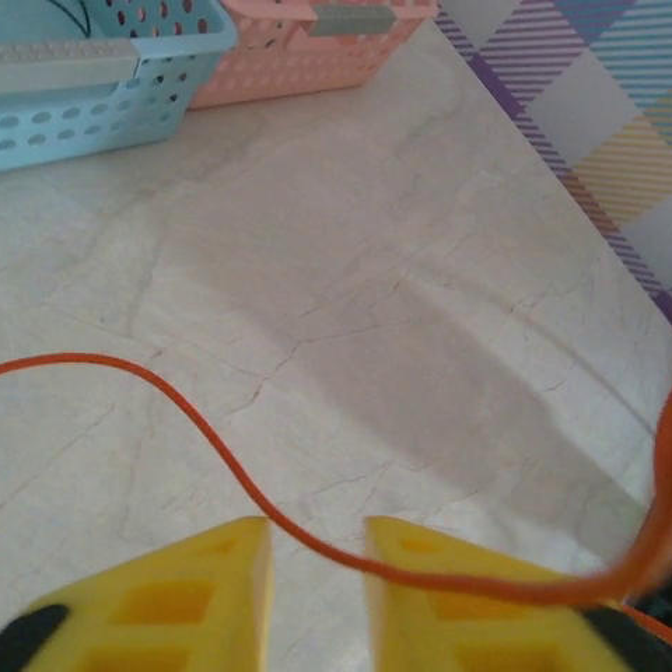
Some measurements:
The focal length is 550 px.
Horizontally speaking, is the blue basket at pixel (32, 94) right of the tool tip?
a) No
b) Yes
a
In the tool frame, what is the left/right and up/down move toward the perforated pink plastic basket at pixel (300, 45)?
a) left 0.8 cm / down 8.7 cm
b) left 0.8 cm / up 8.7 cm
b
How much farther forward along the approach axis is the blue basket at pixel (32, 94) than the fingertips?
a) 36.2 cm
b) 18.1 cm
b
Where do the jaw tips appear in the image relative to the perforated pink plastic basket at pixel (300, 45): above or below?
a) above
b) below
b
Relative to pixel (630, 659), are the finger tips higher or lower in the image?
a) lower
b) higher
b
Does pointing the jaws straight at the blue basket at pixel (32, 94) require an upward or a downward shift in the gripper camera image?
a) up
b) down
a
